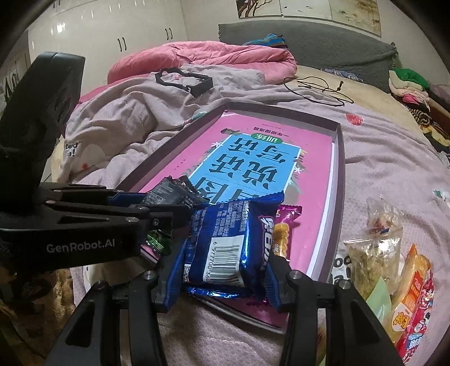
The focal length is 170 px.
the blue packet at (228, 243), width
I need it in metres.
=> 0.051m
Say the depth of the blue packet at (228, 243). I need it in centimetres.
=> 9.0cm
